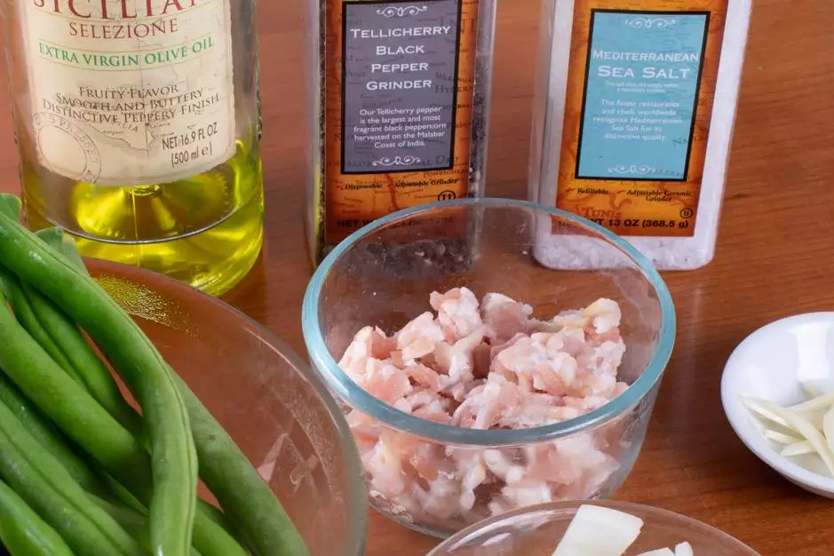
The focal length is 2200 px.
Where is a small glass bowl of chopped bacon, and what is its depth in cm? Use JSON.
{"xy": [488, 358], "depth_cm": 61.3}
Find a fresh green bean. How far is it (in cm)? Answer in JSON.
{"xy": [63, 489], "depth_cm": 47.4}
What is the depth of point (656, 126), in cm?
64.8
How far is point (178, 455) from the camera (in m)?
0.481
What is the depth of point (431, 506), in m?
0.588
